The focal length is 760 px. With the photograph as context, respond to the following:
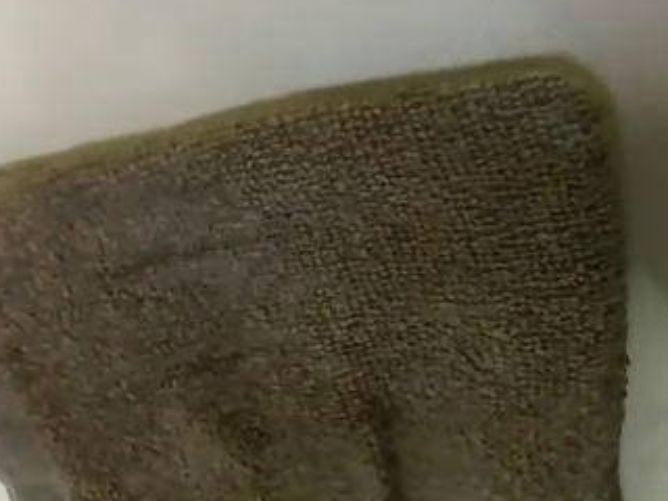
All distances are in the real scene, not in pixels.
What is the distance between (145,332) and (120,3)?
6.5 cm

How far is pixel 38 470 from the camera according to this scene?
0.172 metres

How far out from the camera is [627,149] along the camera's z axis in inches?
4.63

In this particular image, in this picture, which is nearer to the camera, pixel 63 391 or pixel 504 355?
pixel 504 355

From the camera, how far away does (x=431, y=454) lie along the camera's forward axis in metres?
0.145

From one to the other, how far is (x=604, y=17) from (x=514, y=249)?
0.135 feet

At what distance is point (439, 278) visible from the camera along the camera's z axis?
132 millimetres

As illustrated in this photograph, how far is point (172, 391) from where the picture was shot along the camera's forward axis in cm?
15.3

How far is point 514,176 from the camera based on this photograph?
0.395 feet

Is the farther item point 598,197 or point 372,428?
point 372,428

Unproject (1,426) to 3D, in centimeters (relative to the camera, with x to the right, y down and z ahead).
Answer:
(-8.1, 4.1, 16.9)

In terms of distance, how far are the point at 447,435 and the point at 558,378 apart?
25 mm

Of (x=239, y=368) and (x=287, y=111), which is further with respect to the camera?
(x=239, y=368)

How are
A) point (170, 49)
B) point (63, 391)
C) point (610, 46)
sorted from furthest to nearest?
point (63, 391)
point (170, 49)
point (610, 46)

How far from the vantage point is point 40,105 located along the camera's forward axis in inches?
5.70

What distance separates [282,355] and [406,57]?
6.0 centimetres

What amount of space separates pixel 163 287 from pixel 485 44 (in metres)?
0.074

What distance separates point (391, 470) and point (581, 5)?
0.095 m

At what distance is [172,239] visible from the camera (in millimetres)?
140

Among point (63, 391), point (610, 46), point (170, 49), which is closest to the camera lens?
point (610, 46)

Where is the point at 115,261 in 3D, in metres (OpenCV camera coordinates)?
(-0.042, 0.002, 0.144)

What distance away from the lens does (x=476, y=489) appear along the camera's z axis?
0.476 feet

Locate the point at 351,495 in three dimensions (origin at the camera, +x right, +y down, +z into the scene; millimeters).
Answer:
(4, 51, 153)
